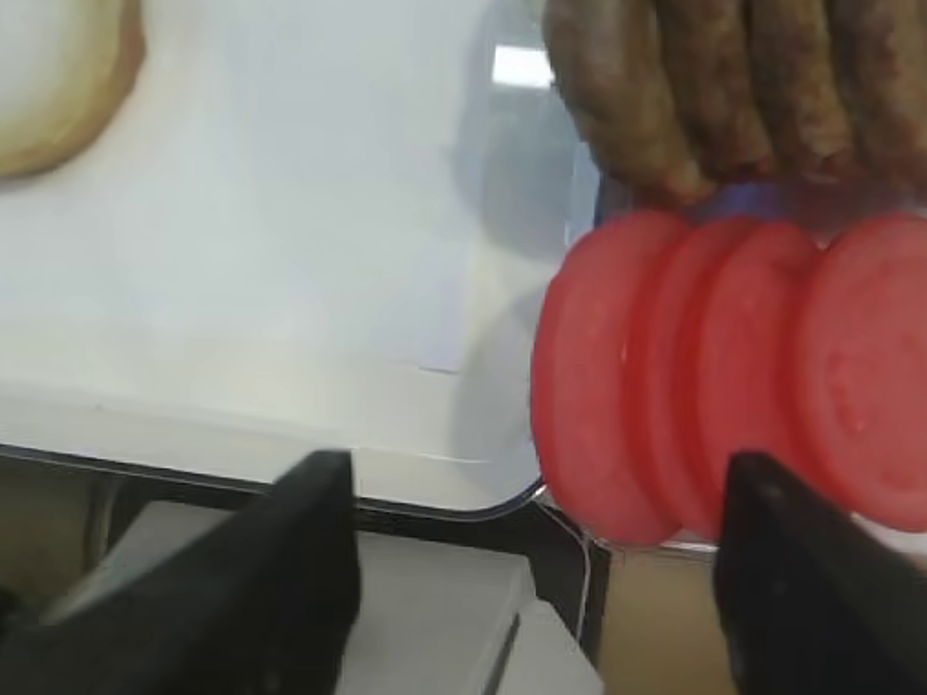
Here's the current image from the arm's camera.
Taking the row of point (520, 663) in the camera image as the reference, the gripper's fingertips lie above it.
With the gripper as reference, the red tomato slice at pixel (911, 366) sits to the right.
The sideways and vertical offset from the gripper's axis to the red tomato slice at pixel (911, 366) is 96 millimeters right and 24 millimeters down.
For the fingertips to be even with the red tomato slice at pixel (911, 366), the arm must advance 105 millimeters.
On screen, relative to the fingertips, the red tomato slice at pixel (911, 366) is higher.
